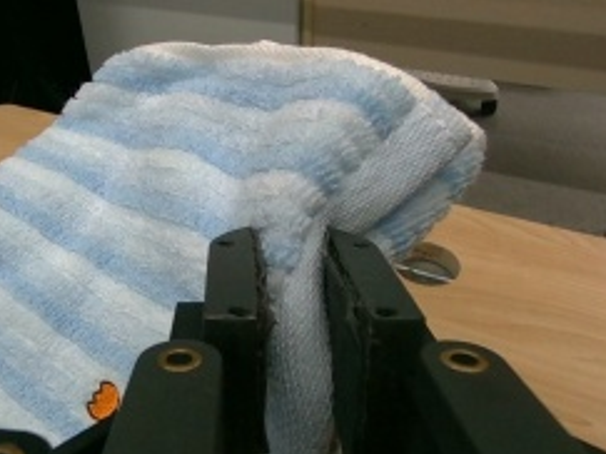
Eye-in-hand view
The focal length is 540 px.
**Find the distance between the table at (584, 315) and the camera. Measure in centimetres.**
approximately 38.1 centimetres

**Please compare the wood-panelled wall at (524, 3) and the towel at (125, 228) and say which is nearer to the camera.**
the towel

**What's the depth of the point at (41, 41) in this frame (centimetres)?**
approximately 133.5 centimetres

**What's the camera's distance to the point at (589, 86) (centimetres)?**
approximately 126.8 centimetres

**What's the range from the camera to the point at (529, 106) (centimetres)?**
approximately 188.7 centimetres

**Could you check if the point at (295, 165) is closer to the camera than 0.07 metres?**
no

